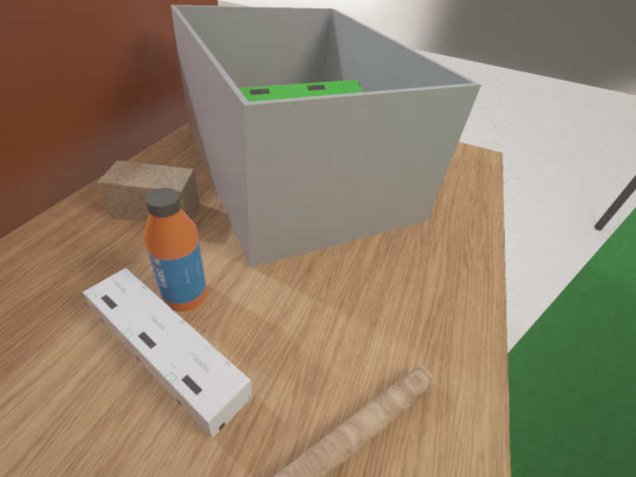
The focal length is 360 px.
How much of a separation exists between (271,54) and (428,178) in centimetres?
40.8

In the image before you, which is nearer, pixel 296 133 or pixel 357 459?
pixel 357 459

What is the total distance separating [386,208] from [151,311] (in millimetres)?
333

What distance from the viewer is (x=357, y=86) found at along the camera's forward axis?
558 millimetres

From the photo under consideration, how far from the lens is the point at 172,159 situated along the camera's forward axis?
25.63 inches

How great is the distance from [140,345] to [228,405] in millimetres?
105

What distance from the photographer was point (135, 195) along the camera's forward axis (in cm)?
49.1

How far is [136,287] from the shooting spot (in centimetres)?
39.2

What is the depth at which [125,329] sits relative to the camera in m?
0.35

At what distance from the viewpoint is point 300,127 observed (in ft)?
1.22

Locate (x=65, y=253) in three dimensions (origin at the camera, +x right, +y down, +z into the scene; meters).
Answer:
(-0.326, 0.019, 0.465)

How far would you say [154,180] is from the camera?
49.4 cm

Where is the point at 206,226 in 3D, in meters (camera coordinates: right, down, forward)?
(-0.164, -0.017, 0.529)

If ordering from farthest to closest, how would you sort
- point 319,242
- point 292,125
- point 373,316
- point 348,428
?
1. point 319,242
2. point 373,316
3. point 292,125
4. point 348,428

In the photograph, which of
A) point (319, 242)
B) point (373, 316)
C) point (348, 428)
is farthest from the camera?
point (319, 242)

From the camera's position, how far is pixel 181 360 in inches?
13.24

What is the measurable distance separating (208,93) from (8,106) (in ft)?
0.94

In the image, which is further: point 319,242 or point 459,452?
point 319,242

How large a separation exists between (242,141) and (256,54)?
408mm

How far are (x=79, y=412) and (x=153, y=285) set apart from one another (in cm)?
15.3

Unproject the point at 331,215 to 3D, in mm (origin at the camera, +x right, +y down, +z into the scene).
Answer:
(19, -31, 481)

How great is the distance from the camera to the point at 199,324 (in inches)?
16.07
